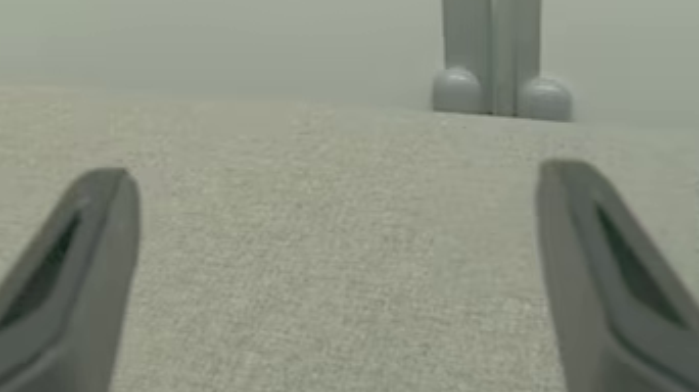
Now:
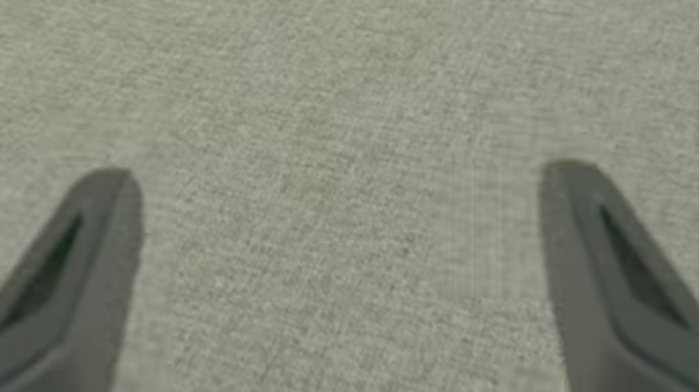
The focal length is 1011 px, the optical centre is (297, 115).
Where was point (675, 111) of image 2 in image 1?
hidden
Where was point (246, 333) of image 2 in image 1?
out of view
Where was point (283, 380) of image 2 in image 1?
out of view
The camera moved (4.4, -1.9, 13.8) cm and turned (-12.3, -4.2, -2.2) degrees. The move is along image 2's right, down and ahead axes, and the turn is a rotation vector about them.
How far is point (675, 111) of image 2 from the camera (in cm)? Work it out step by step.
In image 1: hidden, so can't triangulate
Depth ≈ 22.3 cm
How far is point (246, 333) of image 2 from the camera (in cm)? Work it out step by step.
In image 1: out of view, so can't triangulate
Depth ≈ 19.0 cm
